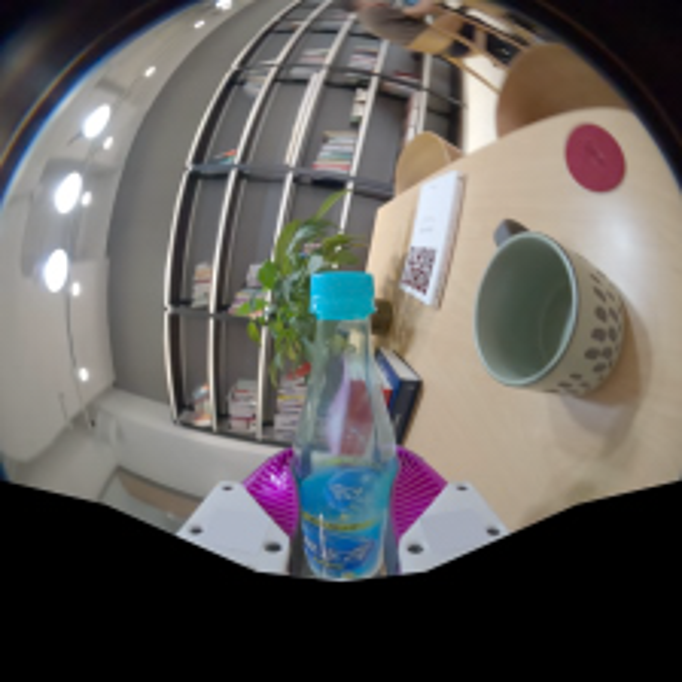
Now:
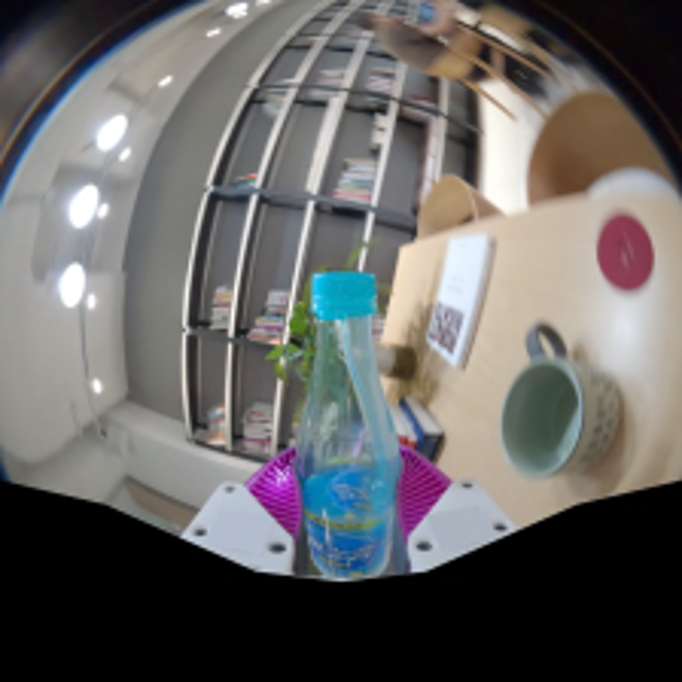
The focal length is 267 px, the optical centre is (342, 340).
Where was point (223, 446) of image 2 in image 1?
[209, 426]
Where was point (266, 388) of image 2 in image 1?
[249, 363]
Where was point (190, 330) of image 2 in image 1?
[172, 309]
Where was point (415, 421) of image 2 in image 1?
[390, 369]
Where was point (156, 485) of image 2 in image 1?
[147, 472]
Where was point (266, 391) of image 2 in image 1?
[249, 366]
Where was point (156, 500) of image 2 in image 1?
[148, 488]
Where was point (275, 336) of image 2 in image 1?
[257, 309]
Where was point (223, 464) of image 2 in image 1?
[210, 445]
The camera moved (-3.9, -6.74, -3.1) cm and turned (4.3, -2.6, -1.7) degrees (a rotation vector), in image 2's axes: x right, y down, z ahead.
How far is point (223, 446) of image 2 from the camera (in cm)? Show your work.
In image 1: (209, 426)
Lens distortion: too large to triangulate
Depth: about 210.8 cm
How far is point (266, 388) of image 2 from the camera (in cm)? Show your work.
In image 1: (249, 363)
Lens distortion: small
Without the rotation = (249, 363) rotated by (-4.3, 2.6, 1.7) degrees = (261, 380)
Disparity in y = 380 - 388 = -8 px, too small to triangulate
Depth: about 223.7 cm
